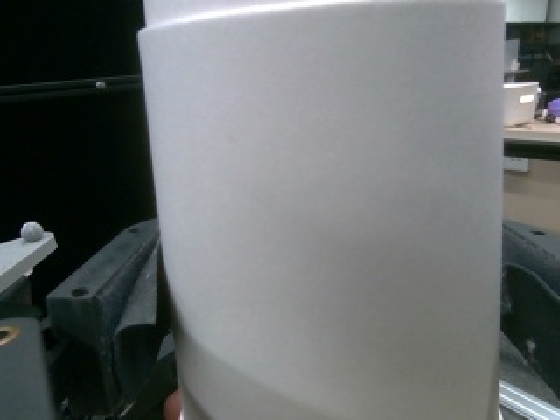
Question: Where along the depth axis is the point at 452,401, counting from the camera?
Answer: 0.067 meters

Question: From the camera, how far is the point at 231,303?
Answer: 0.064 meters

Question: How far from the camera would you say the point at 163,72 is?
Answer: 0.062 meters

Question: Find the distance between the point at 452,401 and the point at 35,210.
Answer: 1.179 meters

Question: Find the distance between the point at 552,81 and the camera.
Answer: 3.331 meters

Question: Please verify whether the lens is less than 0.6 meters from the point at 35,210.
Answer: no

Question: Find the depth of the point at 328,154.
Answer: 0.053 meters

